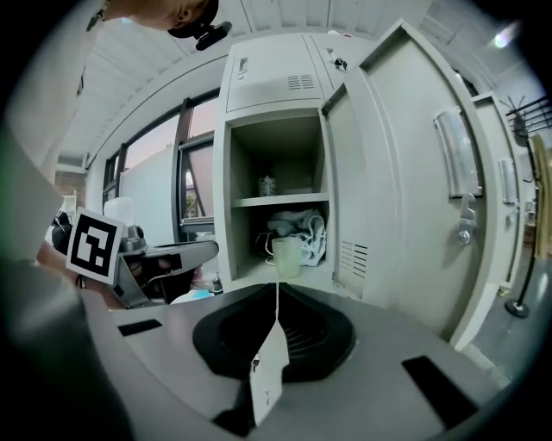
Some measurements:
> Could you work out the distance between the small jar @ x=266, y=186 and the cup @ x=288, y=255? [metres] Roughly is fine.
They're about 0.31 metres apart.
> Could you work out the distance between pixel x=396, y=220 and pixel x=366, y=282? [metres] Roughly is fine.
They're about 0.12 metres apart.
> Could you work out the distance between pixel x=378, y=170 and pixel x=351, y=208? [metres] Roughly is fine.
They're about 0.09 metres apart.
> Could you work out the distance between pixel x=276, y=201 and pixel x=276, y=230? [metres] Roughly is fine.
They're about 0.19 metres apart.
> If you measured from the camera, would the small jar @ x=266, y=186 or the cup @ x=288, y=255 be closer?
That would be the cup.
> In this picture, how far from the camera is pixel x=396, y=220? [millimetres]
133 millimetres from the camera.
